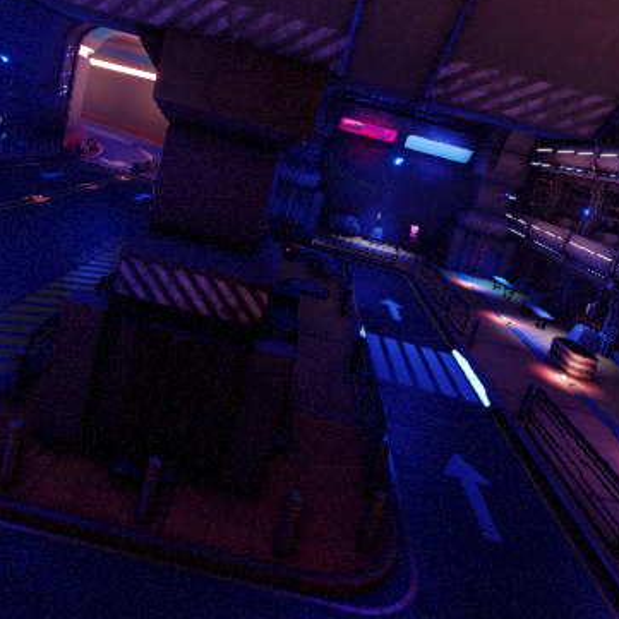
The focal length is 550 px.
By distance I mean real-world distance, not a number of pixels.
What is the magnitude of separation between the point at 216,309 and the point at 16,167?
1143 inches

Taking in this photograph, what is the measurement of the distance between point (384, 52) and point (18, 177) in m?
28.1

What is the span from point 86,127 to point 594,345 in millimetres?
61419

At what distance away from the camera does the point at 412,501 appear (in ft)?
38.6

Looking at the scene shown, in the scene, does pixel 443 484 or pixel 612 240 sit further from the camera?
pixel 612 240

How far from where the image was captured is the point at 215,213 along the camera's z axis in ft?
31.5

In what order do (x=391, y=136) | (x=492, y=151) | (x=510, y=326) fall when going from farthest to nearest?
1. (x=391, y=136)
2. (x=492, y=151)
3. (x=510, y=326)

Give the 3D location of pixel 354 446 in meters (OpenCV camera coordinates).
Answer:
(0.98, 2.94, 12.70)

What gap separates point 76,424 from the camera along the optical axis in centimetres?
988

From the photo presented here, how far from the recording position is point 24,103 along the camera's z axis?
1384 inches

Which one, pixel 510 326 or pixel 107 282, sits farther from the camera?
pixel 510 326

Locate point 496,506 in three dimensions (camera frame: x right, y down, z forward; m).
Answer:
(3.96, 4.08, 12.42)

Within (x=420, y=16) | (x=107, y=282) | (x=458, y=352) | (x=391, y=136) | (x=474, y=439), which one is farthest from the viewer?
(x=391, y=136)

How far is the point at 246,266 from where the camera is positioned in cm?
968

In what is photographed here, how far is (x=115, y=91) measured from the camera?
72081 mm

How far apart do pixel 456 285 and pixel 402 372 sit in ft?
50.8

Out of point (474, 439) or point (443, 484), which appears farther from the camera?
point (474, 439)

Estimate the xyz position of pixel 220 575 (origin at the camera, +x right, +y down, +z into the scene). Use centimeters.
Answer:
(-133, 386, 874)

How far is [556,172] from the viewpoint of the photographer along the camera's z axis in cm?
3254

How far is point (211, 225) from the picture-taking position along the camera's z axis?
966cm

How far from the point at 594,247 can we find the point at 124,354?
24181 millimetres

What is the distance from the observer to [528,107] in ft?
27.6

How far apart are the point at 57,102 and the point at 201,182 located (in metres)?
34.6
